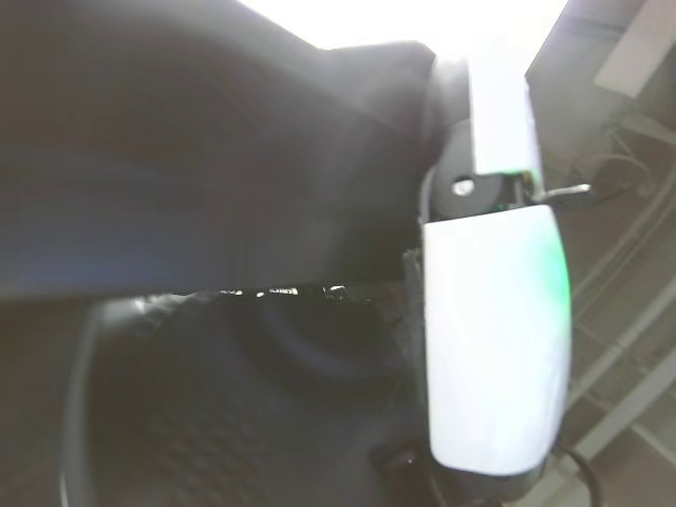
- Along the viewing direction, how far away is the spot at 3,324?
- about 14.3 in
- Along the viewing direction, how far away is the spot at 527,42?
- about 22.3 in
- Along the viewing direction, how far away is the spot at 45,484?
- about 13.0 in
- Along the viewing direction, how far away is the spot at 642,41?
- about 59.8 in
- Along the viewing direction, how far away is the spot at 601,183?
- about 75.8 in
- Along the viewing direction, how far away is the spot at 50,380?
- about 14.5 in
